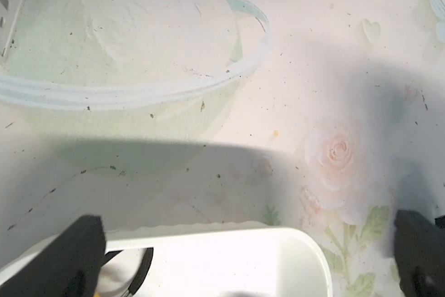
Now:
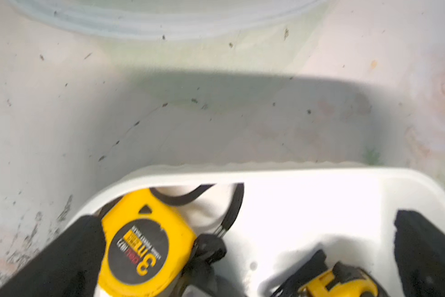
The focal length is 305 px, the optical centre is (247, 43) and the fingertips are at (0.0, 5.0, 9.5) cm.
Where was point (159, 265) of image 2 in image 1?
out of view
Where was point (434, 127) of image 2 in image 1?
[323, 187]
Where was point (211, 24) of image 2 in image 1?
[135, 96]
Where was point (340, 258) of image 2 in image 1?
out of view
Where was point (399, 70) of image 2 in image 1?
[296, 138]
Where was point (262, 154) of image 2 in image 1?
[173, 217]
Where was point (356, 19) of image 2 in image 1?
[262, 95]
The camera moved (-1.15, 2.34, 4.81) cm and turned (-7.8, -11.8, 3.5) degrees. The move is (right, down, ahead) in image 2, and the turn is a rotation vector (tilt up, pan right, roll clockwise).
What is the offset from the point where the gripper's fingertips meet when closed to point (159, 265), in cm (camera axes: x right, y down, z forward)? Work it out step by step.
Same point in image 1: out of view, so can't triangulate
Estimated depth ~ 18.8 cm
Right of the camera ~ -5.4 cm
Down from the camera ~ 12.7 cm
Offset = (right, down, depth) - fingertips = (-5.4, 12.7, 18.8) - (0.0, 5.0, 9.5) = (-5.4, 7.7, 9.3) cm
Between the fingers? no
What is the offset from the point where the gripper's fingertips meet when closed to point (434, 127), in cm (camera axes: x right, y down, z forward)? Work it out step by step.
Same point in image 1: (323, 187)
Lens distortion: small
Corrected for the turn = (323, 187) rotated by (7.8, 11.8, -3.5) degrees = (396, 141)
Shift in x = 396 - 434 = -38 px
Pixels from centre = 396 - 247 = 149 px
Depth = (focal length * move right - pixels from centre * move ahead) / shift = (305 * (-1.15) - 149 * 4.81) / (-38) = (-350.75 - 716.69) / (-38) = -1067.44 / (-38) = 28.1 cm
Right of the camera ~ 17.2 cm
Down from the camera ~ 7.2 cm
Offset = (right, down, depth) - fingertips = (17.2, 7.2, 28.1) - (0.0, 5.0, 9.5) = (17.2, 2.2, 18.6) cm
Between the fingers? no
